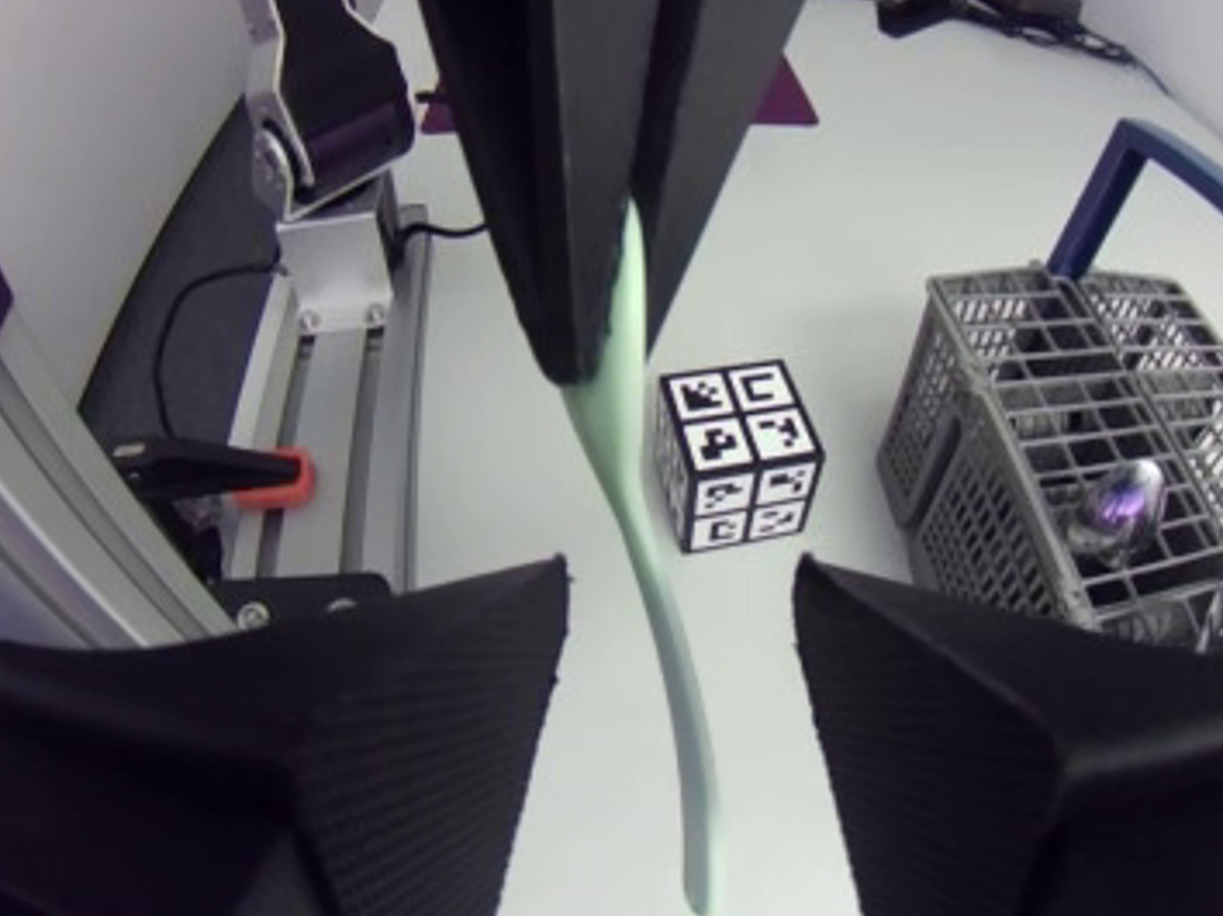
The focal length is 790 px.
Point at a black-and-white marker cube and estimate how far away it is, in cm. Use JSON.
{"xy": [741, 458], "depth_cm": 32.7}
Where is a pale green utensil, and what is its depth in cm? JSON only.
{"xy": [602, 399], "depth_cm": 9.6}
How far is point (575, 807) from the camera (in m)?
0.27
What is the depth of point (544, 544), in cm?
36.0
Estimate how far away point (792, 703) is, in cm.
31.1
